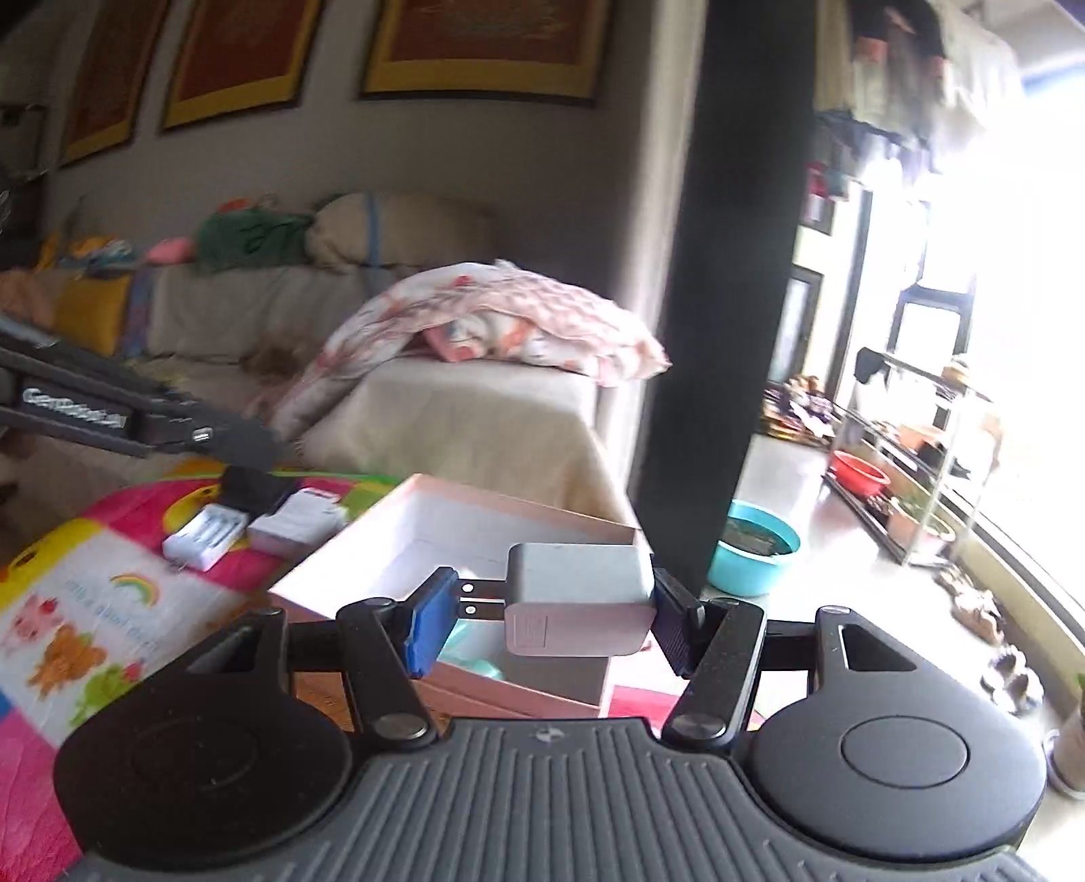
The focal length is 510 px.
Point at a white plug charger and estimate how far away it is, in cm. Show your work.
Location: (577, 598)
Edges: (506, 599), (652, 601)
Apparent size = sqrt((652 - 506)**2 + (601 - 599)**2) = 146 px
Physical size ~ 3.4 cm
Distance = focal length * physical size / apparent size = 510 * 3.4 / 146 = 11.9 cm
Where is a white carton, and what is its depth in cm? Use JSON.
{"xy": [294, 519], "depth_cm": 39.0}
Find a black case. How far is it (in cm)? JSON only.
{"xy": [250, 486], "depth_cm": 39.5}
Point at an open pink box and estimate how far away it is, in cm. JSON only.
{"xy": [338, 563], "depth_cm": 31.6}
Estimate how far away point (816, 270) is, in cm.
302.5
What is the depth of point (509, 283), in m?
0.530
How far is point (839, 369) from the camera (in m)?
3.191
